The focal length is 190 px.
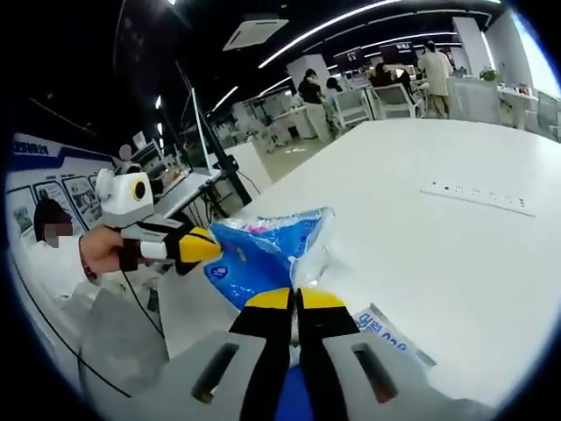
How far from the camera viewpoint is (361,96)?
2.59 meters

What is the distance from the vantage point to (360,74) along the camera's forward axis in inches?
100.92

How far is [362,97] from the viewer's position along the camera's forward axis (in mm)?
2600

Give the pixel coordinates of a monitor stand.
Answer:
(230,166)

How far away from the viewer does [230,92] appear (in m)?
4.31

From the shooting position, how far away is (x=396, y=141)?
0.55 m

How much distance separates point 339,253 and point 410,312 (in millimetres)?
151

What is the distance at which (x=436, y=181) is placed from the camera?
30.9cm

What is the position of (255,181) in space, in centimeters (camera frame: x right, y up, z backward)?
(-39.2, 26.1, -202.1)

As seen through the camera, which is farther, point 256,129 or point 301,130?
point 256,129

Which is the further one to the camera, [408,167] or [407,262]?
[408,167]

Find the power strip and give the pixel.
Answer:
[478, 195]

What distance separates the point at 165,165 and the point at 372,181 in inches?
191.19

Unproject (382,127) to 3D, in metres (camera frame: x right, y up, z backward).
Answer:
(0.422, 0.354, -0.726)

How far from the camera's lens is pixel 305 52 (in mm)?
4150

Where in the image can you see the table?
[455,264]

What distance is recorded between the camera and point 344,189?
0.44m

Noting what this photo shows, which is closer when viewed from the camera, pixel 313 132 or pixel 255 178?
pixel 255 178

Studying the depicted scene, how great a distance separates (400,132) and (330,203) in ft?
1.57

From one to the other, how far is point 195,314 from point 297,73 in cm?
592.7
